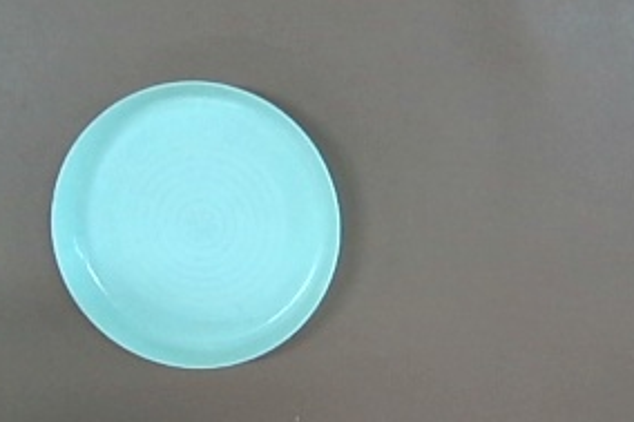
<question>What's the minimum gripper opening that fits around the plate (centimeters)? Reply in plain English.</question>
<answer>18.6cm</answer>
